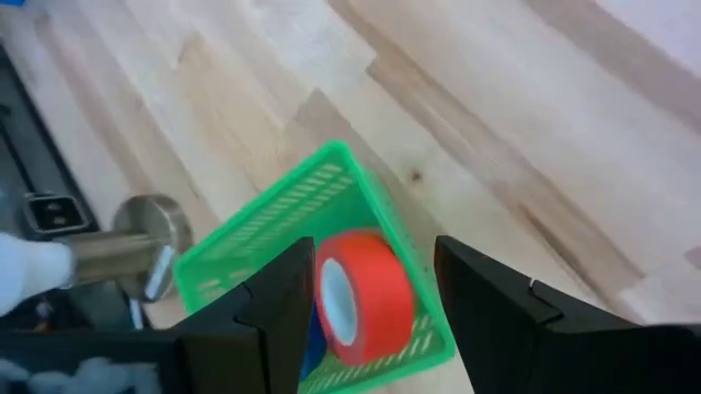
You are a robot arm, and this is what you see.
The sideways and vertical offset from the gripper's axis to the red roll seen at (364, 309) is 0.4 centimeters left and 5.1 centimeters down.
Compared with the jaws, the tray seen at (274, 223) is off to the left.
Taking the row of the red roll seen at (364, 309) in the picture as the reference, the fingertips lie above it.
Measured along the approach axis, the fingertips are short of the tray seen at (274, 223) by 11.1 centimeters.
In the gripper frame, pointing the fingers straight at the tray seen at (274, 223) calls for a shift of 5.9 centimeters left and 4.0 centimeters down.
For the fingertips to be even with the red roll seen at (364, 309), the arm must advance 4.0 centimeters.
